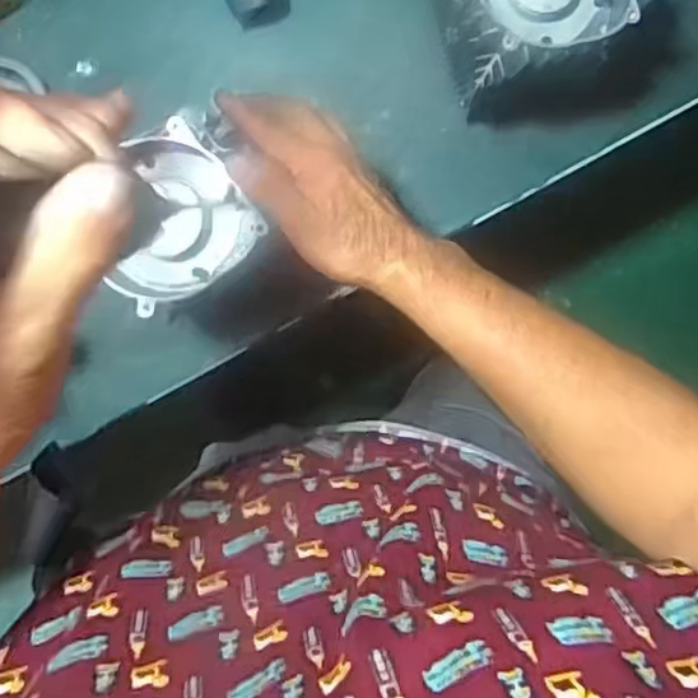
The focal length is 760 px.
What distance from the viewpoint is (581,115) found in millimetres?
697

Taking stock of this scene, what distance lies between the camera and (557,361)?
0.418 m

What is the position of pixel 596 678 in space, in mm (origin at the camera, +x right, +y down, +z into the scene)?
(73, 92, 239)

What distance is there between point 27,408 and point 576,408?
26.7 centimetres

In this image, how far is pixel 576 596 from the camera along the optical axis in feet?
0.890

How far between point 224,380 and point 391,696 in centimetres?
81.9

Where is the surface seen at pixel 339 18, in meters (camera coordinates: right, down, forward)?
(-0.010, -0.321, 0.692)

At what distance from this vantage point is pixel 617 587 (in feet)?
0.911

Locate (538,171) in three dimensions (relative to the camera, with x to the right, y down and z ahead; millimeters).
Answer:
(187, -177, 718)

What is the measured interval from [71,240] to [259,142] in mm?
273

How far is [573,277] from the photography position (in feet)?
4.786

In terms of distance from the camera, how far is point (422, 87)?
0.706 meters

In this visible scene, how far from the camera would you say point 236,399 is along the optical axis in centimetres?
105.1

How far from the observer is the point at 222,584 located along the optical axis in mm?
340

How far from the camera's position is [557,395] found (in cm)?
41.3

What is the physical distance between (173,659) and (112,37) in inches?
23.76

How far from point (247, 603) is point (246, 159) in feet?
0.891
